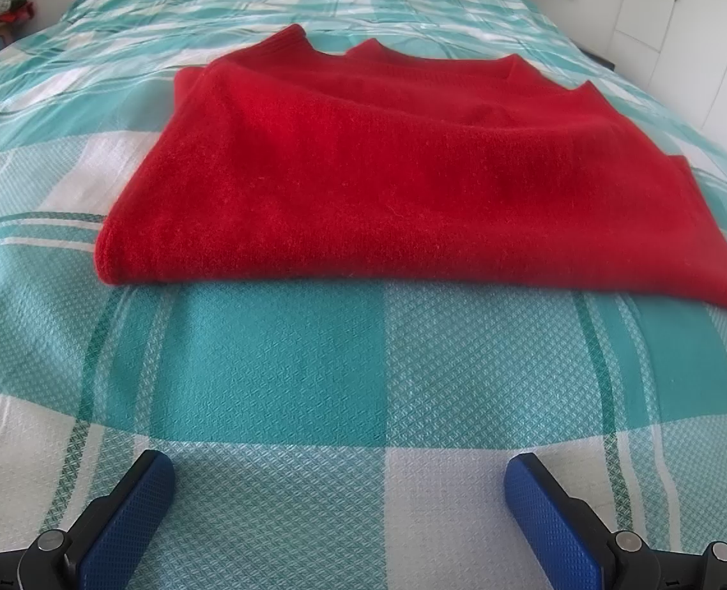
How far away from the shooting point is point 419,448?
9.4 centimetres

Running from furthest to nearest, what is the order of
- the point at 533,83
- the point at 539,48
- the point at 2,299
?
the point at 539,48 → the point at 533,83 → the point at 2,299

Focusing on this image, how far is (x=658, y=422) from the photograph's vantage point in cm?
10.2

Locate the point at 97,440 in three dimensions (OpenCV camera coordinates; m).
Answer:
(-0.071, 0.037, 0.082)

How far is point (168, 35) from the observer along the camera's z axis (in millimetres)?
370

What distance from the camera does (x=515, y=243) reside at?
13.3cm

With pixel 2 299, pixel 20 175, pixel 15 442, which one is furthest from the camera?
pixel 20 175

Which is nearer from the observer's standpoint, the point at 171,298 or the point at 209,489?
the point at 209,489

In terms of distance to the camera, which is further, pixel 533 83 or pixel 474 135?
pixel 533 83

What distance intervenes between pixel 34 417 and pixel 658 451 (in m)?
0.194

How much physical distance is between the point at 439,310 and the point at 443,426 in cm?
3.8

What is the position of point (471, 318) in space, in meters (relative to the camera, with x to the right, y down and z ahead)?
(0.034, 0.007, 0.122)

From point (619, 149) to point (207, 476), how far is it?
26.5cm

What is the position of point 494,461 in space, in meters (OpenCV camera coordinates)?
(0.036, 0.043, 0.095)

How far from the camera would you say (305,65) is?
23.3 cm

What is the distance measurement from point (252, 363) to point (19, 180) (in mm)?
198

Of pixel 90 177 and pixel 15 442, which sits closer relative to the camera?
pixel 15 442

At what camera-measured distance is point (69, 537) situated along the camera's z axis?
51 mm

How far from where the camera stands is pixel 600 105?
263mm

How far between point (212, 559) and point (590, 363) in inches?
4.97

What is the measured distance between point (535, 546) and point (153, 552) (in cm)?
9.4

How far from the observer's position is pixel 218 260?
0.120 metres

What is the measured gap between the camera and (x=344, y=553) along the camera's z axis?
76 millimetres
